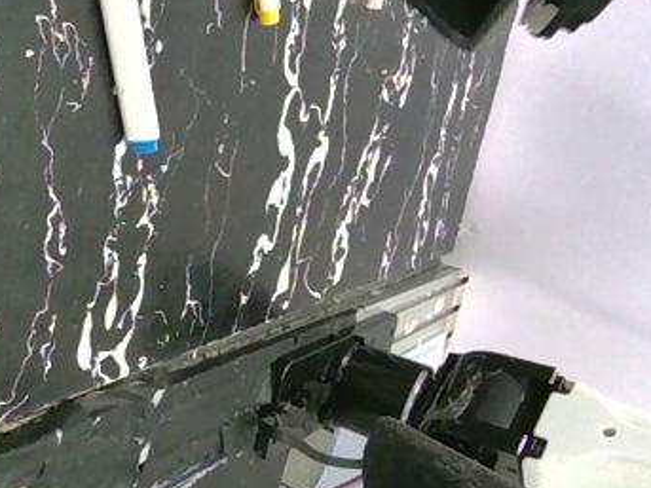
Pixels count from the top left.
the white pen at pixel (118, 6) vs the surface at (202, 458) nearer	The white pen at pixel (118, 6).
depth order the surface at (602, 483) vs the surface at (124, 255) - farther	The surface at (602, 483).
depth of the surface at (433, 293)	786 mm.
dist the white pen at pixel (118, 6) to the surface at (31, 401)	153 mm.
camera-to-surface at (120, 397) distance	370 mm.
depth to the surface at (515, 278)	837 mm.
d(the surface at (202, 458), the surface at (602, 483))	224 mm.
